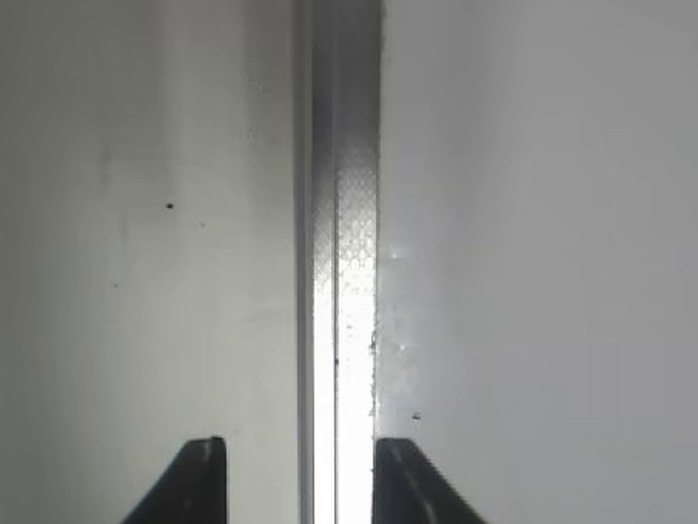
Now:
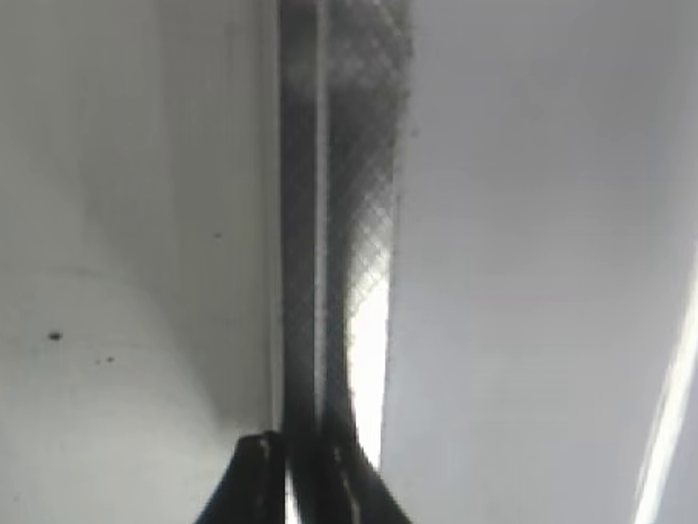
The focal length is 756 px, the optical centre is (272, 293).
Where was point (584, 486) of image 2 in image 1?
[509, 338]
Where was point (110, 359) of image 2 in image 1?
[205, 226]
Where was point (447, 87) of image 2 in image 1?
[403, 58]
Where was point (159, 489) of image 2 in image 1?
[228, 323]
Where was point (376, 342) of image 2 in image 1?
[367, 220]
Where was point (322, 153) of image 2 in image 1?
[334, 95]
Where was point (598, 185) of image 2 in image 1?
[496, 121]
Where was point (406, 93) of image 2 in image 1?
[380, 61]
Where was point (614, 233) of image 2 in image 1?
[508, 152]
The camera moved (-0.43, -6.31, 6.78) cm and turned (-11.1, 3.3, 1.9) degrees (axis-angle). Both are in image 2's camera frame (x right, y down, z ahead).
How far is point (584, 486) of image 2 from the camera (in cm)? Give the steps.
Same point in image 1: (509, 338)
Lens distortion: small
Without the rotation = (509, 338) rotated by (11.1, -3.3, -1.9) degrees = (463, 184)
Shift in y = 184 - 486 = -302 px
Pixels from centre = 184 - 293 = -109 px
Depth = (focal length * move down - pixels from centre * move ahead) / shift = (756 * (-6.31) - (-109) * 6.78) / (-302) = (-4770.36 - (-739.02)) / (-302) = -4031.34 / (-302) = 13.3 cm
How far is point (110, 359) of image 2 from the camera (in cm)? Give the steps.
Same point in image 1: (205, 226)
Lens distortion: small
Without the rotation = (205, 226) rotated by (11.1, -3.3, -1.9) degrees = (153, 76)
Shift in y = 76 - 359 = -283 px
Pixels from centre = 76 - 293 = -217 px
Depth = (focal length * move down - pixels from centre * move ahead) / shift = (756 * (-6.31) - (-217) * 6.78) / (-283) = (-4770.36 - (-1471.26)) / (-283) = -3299.1 / (-283) = 11.7 cm
